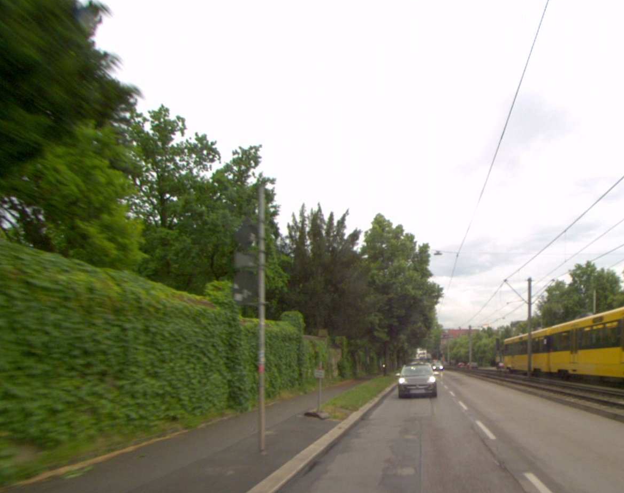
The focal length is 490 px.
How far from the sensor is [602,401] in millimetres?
14673

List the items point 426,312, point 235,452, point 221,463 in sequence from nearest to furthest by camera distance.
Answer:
point 221,463
point 235,452
point 426,312

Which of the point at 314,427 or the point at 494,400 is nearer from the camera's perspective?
the point at 314,427

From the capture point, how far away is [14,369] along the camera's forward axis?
6957 mm

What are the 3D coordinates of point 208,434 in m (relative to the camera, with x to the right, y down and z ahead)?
(-2.16, 3.98, 10.52)

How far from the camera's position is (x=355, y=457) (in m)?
8.21

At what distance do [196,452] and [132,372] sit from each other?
1861 mm

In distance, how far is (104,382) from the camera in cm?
867

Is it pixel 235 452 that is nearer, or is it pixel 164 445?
pixel 235 452

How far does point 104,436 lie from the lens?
27.2 ft

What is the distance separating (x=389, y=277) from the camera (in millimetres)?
39003

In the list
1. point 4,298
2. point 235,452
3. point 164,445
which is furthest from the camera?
point 164,445

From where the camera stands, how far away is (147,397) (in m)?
9.59

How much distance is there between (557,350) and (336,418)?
20.5 meters

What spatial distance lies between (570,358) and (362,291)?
14.6 metres

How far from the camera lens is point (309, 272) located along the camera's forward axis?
31.2 metres

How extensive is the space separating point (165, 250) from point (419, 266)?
19.3 meters

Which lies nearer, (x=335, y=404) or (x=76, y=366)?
(x=76, y=366)

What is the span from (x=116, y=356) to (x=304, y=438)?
3.82 m

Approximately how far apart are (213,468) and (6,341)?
3.04 metres

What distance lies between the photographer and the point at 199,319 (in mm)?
12175

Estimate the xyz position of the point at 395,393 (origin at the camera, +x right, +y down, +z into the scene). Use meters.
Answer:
(4.23, 7.27, 23.61)

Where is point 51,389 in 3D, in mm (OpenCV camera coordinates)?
(-3571, 2077, 7575)
